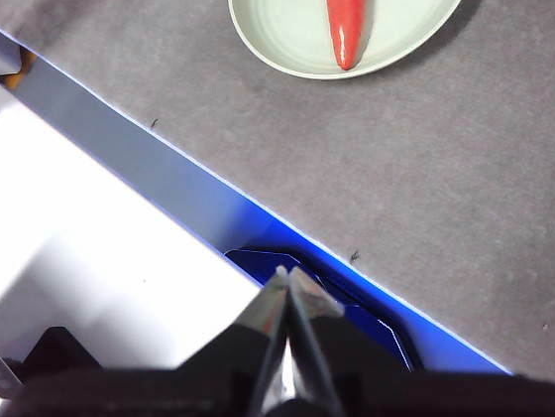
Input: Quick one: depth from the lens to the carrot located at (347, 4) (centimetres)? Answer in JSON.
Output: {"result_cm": 33.8}
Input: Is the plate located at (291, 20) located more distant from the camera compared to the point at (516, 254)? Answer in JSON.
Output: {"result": true}
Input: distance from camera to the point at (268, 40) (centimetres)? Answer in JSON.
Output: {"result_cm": 38.8}
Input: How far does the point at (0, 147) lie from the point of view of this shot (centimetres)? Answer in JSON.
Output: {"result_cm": 46.9}
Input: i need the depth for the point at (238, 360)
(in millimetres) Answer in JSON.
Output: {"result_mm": 82}
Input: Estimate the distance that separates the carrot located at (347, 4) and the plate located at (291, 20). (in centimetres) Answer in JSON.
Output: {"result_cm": 6.2}
